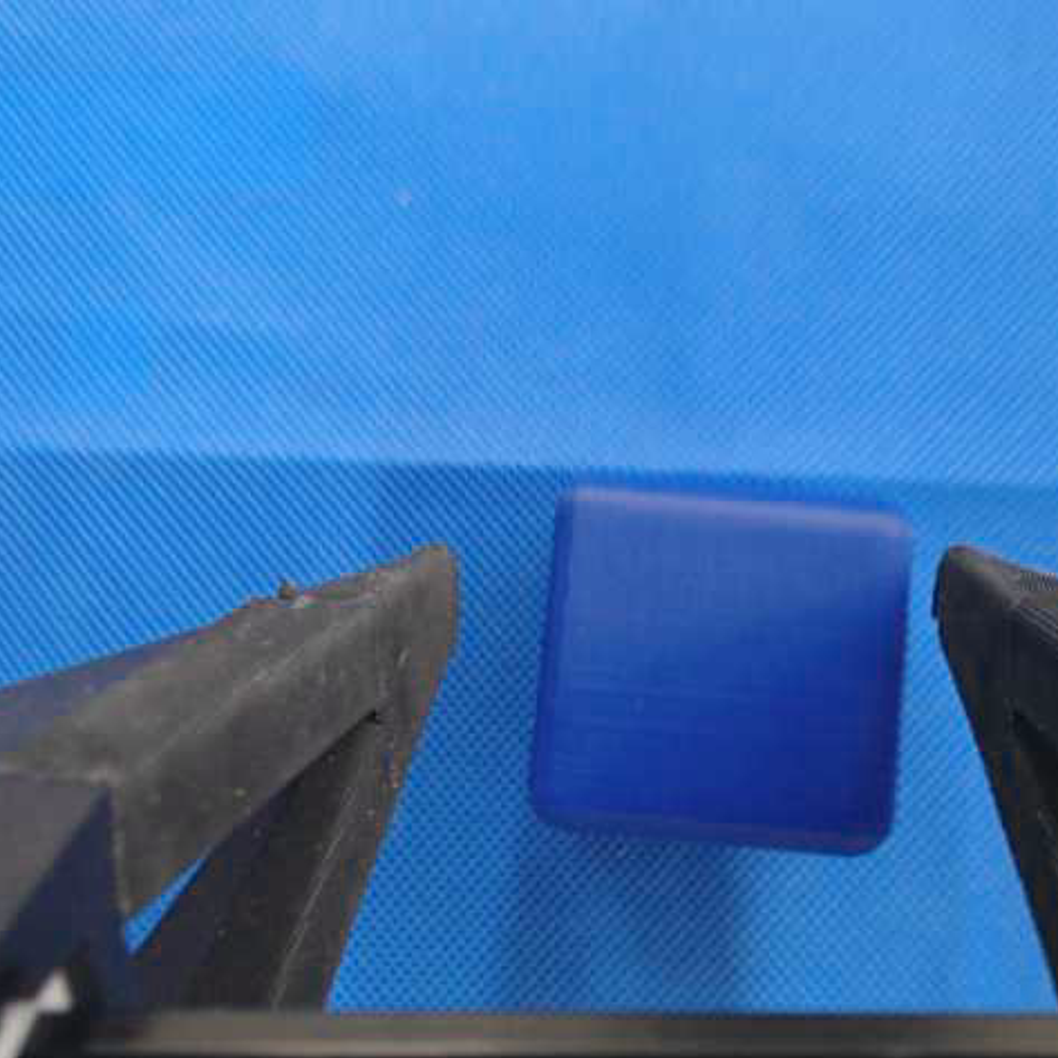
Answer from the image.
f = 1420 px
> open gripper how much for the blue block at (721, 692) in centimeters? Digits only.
4.1
